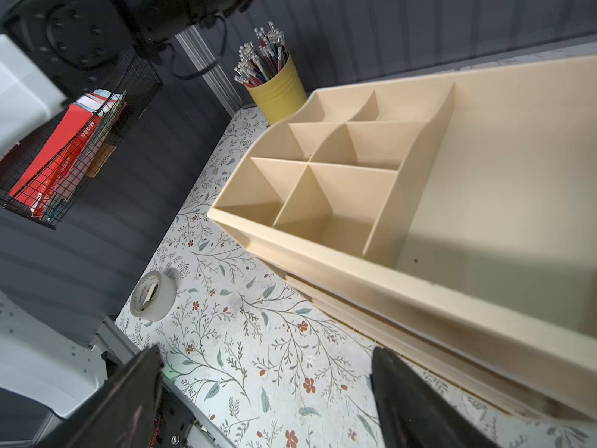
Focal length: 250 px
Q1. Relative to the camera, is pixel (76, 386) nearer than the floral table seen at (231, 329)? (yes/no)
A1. Yes

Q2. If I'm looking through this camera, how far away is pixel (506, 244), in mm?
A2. 153 mm

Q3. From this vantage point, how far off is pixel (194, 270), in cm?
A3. 56.1 cm

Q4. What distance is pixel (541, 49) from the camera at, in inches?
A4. 18.6 in

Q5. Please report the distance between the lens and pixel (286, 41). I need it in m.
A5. 0.627 m

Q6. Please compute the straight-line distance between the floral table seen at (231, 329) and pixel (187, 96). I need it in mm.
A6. 632 mm

